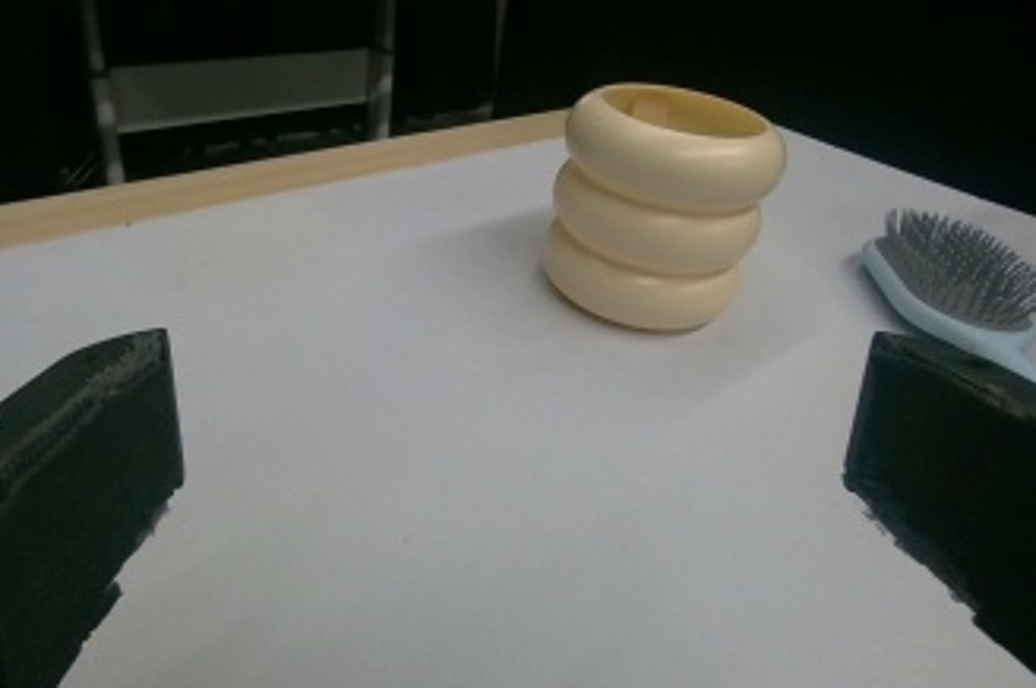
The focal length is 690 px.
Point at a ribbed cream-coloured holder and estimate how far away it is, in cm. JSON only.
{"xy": [671, 168], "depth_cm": 29.1}
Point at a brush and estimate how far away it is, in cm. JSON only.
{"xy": [961, 285], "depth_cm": 37.2}
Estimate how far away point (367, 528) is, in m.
0.228
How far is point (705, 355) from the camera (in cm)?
33.3
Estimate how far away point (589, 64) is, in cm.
150.9
